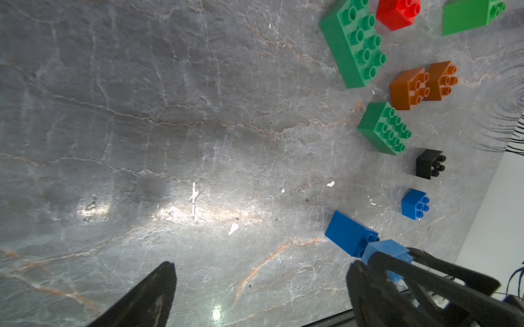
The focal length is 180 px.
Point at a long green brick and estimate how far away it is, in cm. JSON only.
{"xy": [348, 24], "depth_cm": 13.8}
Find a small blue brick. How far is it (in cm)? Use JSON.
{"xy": [352, 235], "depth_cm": 19.5}
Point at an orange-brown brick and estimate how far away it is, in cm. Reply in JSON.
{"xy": [408, 89], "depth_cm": 19.7}
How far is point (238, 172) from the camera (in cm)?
14.9
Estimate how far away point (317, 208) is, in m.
0.20
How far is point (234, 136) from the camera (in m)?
0.14
